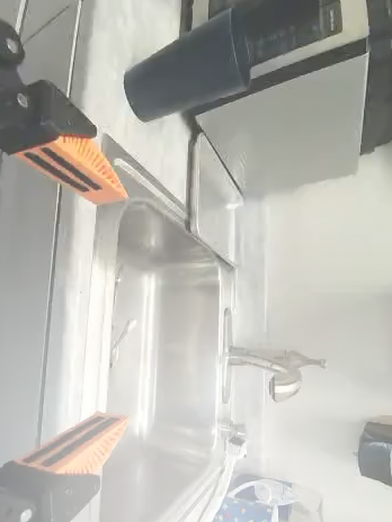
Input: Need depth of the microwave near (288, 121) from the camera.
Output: Looks like 58.8 centimetres.
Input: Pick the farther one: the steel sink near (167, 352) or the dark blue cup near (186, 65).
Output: That would be the steel sink.
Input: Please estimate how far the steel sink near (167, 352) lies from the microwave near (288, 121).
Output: roughly 60.3 centimetres
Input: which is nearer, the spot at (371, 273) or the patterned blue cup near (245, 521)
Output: The patterned blue cup near (245, 521) is closest.
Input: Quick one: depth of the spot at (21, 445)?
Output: 28.5 centimetres or so.
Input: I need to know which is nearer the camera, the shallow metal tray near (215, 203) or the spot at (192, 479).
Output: I'd say the spot at (192, 479).
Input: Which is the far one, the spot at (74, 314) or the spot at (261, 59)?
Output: The spot at (261, 59) is more distant.
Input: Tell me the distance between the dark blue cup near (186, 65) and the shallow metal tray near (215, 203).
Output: The distance is about 35.9 centimetres.
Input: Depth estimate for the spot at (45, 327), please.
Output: Roughly 30.9 centimetres.
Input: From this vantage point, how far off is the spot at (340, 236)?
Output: I'd estimate 78.4 centimetres.
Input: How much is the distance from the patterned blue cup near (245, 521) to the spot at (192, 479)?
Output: About 15.7 centimetres apart.
